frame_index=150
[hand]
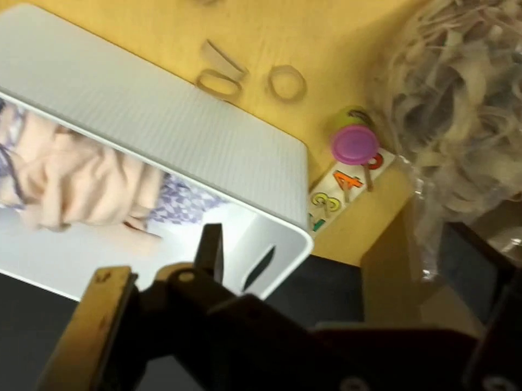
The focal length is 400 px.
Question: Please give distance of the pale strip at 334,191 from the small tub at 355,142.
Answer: 0.116 meters.

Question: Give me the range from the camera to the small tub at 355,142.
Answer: 0.428 meters.

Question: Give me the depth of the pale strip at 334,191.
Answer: 0.532 meters.

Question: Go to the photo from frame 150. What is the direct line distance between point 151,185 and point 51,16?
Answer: 0.206 meters.

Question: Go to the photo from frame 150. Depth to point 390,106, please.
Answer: 0.331 meters.

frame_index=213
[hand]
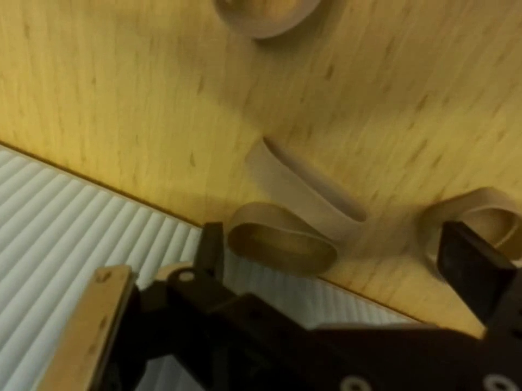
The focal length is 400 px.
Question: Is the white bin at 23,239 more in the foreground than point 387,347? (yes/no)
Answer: No.

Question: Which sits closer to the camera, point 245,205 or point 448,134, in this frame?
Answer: Point 448,134.

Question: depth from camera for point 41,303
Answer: 0.129 meters.

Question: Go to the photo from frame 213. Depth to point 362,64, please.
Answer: 0.133 meters.

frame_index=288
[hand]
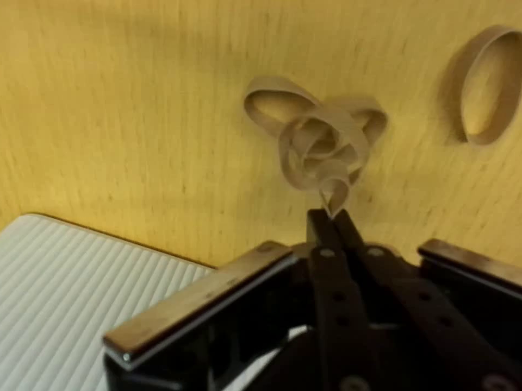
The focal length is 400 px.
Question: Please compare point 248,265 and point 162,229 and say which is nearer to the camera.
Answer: Point 248,265.

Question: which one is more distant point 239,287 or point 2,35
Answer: Point 2,35.

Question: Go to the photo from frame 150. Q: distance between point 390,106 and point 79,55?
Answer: 0.303 meters.

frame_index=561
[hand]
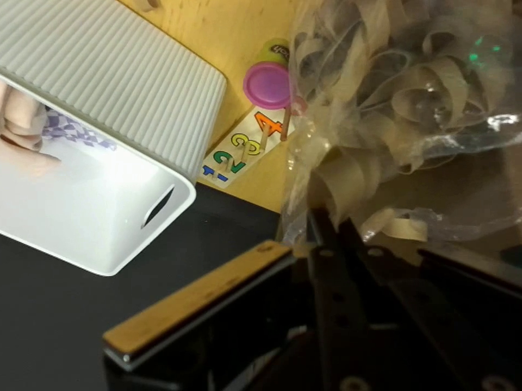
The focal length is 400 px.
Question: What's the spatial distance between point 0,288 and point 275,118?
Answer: 0.467 meters.

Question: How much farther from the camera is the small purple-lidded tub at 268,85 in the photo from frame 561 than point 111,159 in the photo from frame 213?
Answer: 0.199 meters.

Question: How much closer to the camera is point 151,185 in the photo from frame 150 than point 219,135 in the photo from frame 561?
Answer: 0.081 meters.

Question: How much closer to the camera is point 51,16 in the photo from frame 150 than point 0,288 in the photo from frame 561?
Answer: 0.157 meters.

